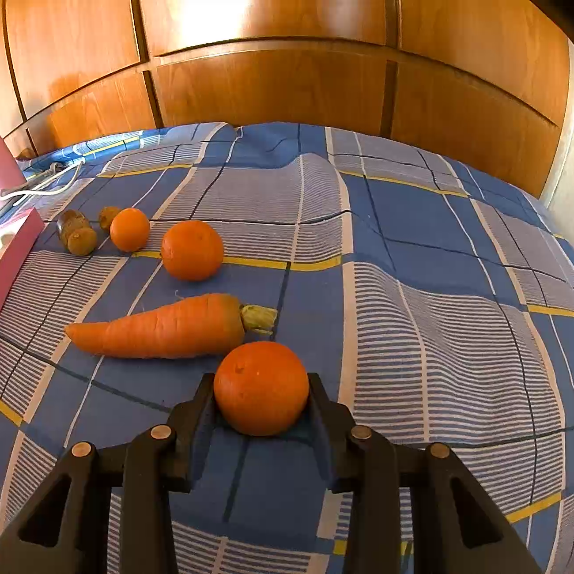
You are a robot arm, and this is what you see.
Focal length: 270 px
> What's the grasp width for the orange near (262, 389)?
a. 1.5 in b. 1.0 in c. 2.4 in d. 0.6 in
a
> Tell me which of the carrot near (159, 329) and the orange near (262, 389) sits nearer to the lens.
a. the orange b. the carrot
a
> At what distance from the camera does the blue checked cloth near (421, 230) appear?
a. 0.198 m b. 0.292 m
a
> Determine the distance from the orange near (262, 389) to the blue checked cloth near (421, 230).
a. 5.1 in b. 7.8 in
b
